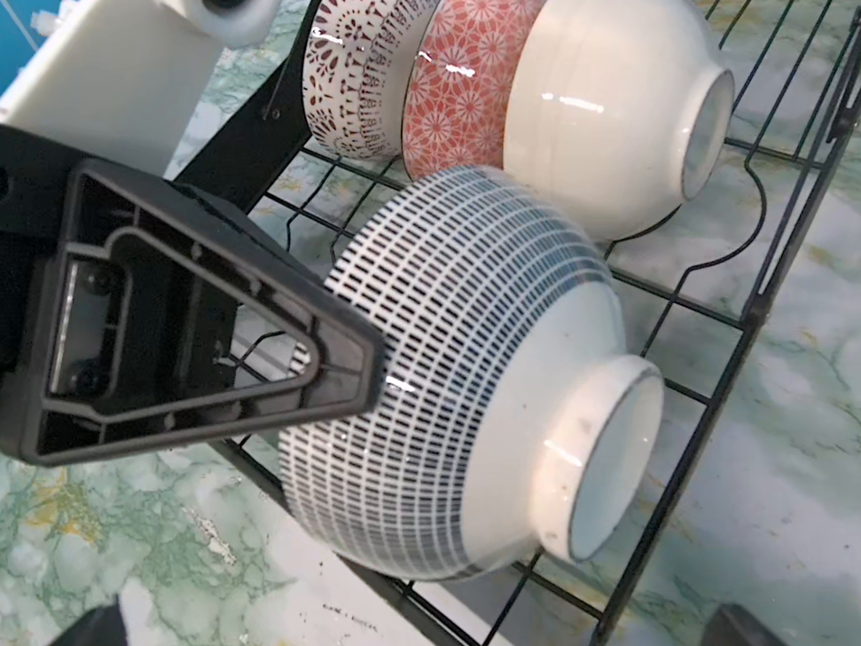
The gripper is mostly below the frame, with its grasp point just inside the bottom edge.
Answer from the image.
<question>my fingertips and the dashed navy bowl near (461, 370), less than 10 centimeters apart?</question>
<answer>Yes</answer>
